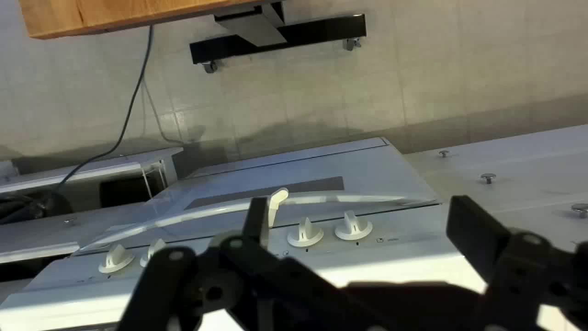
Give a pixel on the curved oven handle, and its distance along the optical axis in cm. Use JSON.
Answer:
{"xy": [353, 198], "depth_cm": 59.7}

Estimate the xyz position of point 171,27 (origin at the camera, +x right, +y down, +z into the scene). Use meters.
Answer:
(-0.482, -0.541, 1.300)

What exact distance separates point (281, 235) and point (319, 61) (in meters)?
0.917

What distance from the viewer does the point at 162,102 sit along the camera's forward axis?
4.537 feet

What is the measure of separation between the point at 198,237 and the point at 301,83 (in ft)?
2.877

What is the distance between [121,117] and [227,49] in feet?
1.905

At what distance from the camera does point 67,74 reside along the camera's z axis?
1386 mm

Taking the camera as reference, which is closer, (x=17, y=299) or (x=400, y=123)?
(x=17, y=299)

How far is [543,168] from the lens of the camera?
0.805 m

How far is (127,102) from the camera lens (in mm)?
1394

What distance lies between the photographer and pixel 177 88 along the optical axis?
136.3cm

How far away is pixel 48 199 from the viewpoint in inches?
48.80

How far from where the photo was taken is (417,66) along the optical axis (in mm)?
1274

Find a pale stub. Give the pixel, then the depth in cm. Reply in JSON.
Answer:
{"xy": [276, 202], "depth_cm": 56.8}

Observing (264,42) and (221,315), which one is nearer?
(221,315)

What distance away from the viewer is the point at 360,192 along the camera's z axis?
24.05 inches

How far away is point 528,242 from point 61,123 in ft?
5.659

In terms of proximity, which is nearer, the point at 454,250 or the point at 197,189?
the point at 454,250

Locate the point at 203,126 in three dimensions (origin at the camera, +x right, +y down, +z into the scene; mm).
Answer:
(-383, -171, 1391)
